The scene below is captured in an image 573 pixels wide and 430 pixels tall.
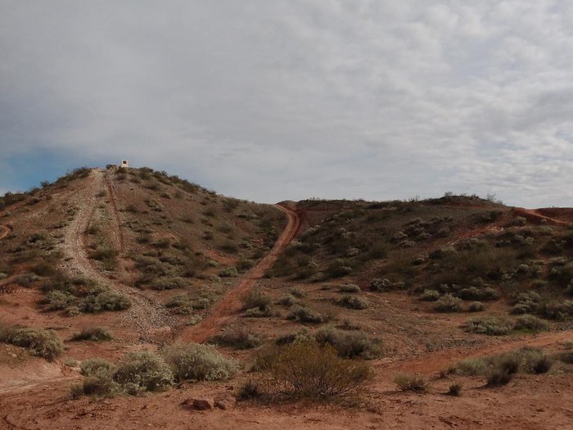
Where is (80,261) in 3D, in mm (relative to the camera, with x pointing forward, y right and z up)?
(26000, -12642, -2865)

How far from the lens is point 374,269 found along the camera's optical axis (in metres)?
26.4

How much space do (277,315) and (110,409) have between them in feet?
36.1

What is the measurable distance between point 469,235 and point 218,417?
82.7 feet

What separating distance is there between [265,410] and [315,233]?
110 feet

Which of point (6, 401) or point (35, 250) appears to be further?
point (35, 250)

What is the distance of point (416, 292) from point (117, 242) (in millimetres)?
21339

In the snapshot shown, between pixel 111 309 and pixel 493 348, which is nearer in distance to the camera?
pixel 493 348

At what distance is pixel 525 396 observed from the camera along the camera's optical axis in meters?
8.05

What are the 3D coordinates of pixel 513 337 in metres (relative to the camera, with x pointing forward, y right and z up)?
(13.78, 7.39, -4.00)

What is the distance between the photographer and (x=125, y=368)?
8664 millimetres

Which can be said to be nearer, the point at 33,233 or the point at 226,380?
the point at 226,380

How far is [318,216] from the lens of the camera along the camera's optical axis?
160 feet

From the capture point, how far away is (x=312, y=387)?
24.9 ft

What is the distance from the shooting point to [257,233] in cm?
4375

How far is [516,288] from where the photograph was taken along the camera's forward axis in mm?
19953

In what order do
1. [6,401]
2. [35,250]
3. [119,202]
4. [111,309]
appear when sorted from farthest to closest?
[119,202] > [35,250] > [111,309] > [6,401]

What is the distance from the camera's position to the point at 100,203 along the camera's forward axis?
3866 cm

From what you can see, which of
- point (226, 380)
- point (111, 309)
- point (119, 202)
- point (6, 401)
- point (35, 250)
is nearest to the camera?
point (6, 401)

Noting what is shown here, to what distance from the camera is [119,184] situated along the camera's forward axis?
4497cm

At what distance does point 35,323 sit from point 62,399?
10063 millimetres

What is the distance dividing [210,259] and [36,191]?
79.7ft

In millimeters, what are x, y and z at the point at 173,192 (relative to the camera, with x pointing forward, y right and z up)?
(47656, -12761, 2580)
